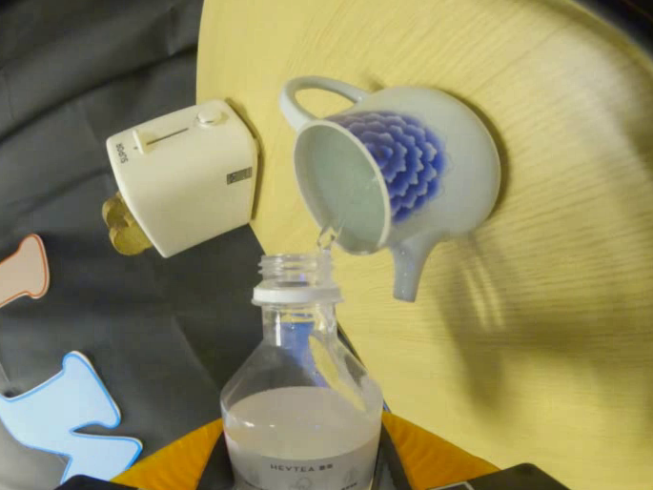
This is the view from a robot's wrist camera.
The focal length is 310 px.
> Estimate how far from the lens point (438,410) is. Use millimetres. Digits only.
273
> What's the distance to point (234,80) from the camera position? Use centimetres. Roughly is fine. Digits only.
30
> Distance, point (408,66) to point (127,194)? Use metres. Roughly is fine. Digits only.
0.29
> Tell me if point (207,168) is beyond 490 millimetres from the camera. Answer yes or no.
No
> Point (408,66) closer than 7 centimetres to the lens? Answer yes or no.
No
